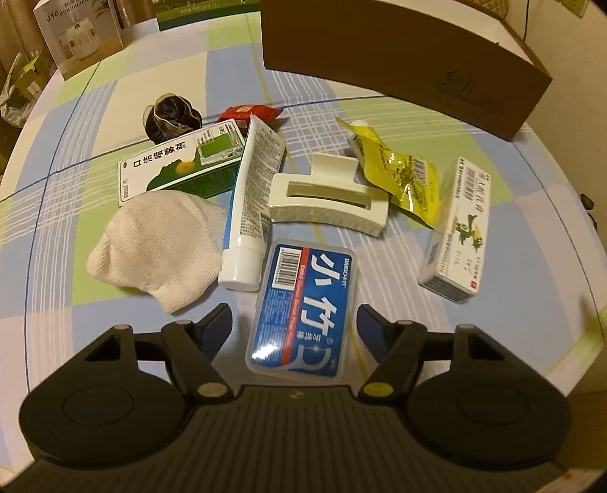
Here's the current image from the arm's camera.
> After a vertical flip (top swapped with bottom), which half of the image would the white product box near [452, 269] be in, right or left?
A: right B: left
A: right
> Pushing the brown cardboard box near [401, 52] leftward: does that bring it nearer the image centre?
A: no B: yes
B: yes
